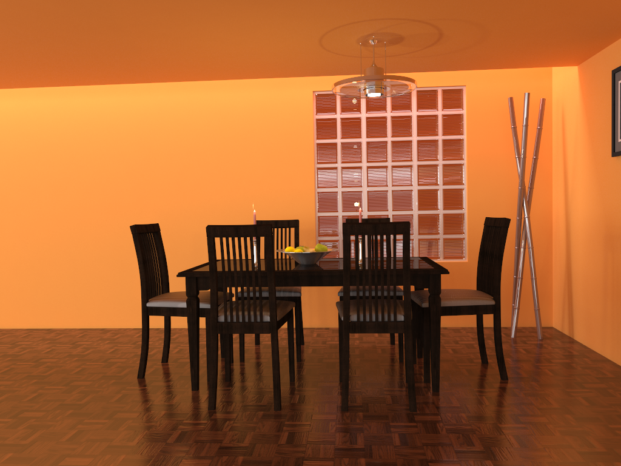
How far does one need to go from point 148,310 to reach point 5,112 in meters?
2.33

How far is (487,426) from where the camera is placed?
2.09 meters

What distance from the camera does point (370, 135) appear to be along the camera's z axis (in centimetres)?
387

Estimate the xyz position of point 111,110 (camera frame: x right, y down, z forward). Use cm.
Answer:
(-147, -91, 399)

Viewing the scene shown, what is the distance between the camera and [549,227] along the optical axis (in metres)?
3.78

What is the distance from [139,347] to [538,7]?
9.60ft

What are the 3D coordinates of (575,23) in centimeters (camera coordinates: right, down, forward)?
(126, -99, 255)

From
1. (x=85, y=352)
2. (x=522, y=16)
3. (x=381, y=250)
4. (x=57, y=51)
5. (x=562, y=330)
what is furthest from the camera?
(x=562, y=330)

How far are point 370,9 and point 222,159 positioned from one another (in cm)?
191

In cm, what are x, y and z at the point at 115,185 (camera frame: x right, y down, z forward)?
(-145, -36, 401)

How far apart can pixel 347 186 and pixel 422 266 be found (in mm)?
1415

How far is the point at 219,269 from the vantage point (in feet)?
8.59

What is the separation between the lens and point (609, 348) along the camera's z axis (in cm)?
297

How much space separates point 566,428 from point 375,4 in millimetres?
1861

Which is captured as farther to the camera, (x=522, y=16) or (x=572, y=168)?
(x=572, y=168)

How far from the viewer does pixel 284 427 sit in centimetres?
212

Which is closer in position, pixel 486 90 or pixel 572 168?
pixel 572 168

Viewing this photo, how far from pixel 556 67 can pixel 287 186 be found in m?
2.02

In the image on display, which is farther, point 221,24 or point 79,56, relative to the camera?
point 79,56

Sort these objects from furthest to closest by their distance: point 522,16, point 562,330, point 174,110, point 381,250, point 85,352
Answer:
point 174,110 > point 562,330 > point 85,352 > point 522,16 > point 381,250

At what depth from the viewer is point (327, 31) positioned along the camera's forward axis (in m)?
2.59

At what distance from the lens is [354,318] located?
2312mm

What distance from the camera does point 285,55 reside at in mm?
2974
